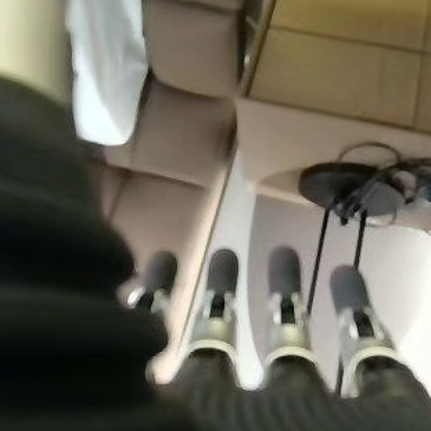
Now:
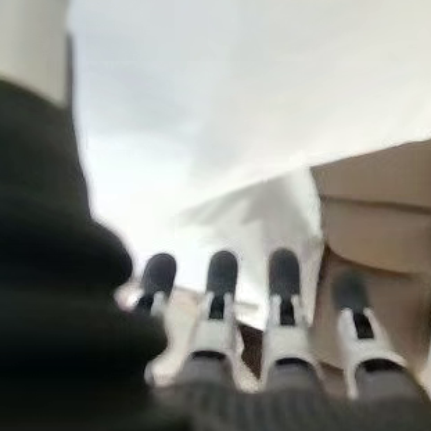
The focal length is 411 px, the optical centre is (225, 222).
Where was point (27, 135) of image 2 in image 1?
on the gripper
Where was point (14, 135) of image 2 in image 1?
on the gripper
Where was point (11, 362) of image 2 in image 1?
on the gripper
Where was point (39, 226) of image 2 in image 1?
on the gripper
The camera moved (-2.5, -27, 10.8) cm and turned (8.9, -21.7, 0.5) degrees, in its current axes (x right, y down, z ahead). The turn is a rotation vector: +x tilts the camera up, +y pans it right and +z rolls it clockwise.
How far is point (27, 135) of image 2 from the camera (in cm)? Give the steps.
Same point in image 1: it moves with the camera, so can't triangulate
Depth by eye ≈ 6.0 cm
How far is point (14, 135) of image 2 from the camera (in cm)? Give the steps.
Same point in image 1: it moves with the camera, so can't triangulate
Depth by eye ≈ 5.9 cm
